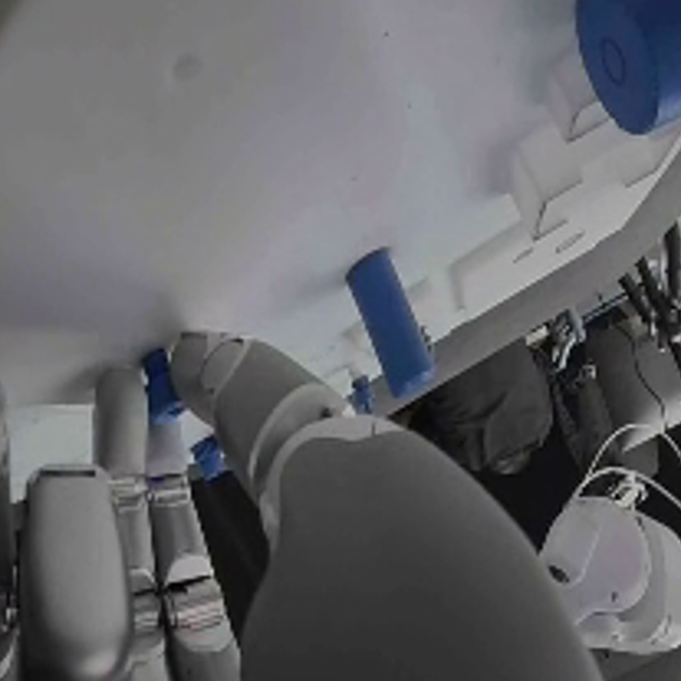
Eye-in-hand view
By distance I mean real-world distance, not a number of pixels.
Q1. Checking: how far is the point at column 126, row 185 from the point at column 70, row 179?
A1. 1.2 cm

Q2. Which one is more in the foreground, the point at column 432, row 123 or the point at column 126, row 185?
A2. the point at column 126, row 185

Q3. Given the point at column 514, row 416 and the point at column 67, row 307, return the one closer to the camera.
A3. the point at column 67, row 307

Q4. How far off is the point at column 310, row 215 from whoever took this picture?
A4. 12.7 cm

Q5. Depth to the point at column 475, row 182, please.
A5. 16.1 cm

